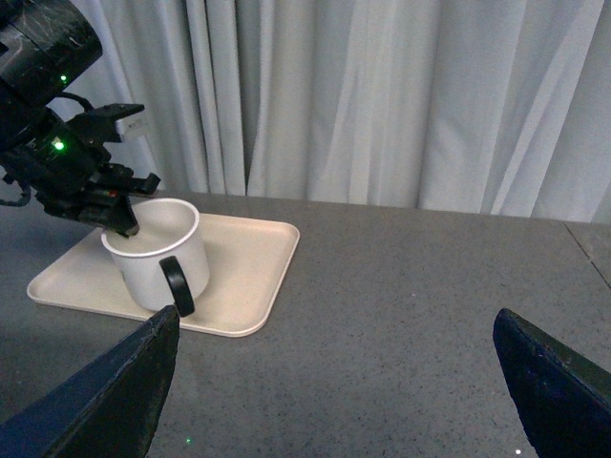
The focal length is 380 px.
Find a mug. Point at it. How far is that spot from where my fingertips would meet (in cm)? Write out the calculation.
Where the fingertips would meet: at (335, 319), depth ~ 10.0 cm
Mug: at (162, 262), depth ~ 36.8 cm
Ahead = object depth - fingertip depth = 36.8 - 10.0 = 26.8 cm
Right of the fingertips ~ -14.7 cm
Down from the fingertips ~ 0.6 cm
Distance = sqrt(ahead**2 + right**2 + down**2) = sqrt(26.8**2 + (-14.7)**2 + 0.6**2) = 30.6 cm
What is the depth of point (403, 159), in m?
0.619
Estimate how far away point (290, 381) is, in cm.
35.7
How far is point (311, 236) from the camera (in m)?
0.576
